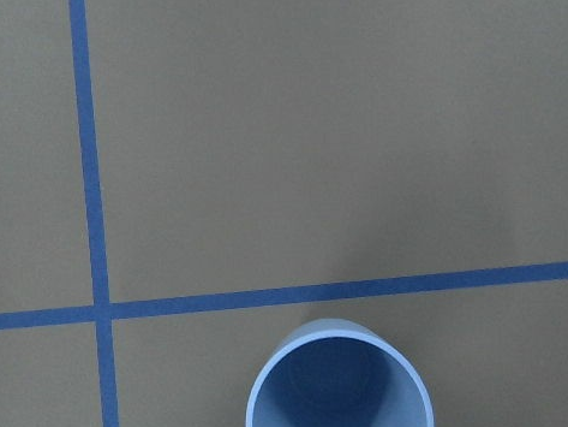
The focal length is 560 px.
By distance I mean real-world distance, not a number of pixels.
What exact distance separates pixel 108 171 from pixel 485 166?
233mm

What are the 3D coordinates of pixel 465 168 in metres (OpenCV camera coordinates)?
(0.110, -0.027, 0.341)

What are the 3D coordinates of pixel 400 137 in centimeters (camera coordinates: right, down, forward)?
(7.1, -4.6, 34.3)

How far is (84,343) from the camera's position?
0.347m

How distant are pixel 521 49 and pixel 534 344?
0.179 m

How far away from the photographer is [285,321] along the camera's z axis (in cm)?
34.3

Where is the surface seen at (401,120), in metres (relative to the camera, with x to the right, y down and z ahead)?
(0.072, -0.057, 0.343)

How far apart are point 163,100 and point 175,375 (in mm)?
171

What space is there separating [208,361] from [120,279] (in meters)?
0.074

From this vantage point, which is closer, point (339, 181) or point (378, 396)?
point (378, 396)

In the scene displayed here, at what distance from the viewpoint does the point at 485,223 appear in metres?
0.339

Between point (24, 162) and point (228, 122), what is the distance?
0.432 ft

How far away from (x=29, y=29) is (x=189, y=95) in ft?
0.366

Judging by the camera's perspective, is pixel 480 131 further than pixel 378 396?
Yes

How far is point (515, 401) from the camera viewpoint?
336 mm

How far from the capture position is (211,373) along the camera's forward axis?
34.4cm

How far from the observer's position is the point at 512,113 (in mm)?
341

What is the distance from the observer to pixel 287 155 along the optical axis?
0.346 meters

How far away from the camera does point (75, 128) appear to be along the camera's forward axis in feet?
1.154

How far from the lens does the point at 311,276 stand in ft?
1.126

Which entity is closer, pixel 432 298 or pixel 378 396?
pixel 378 396
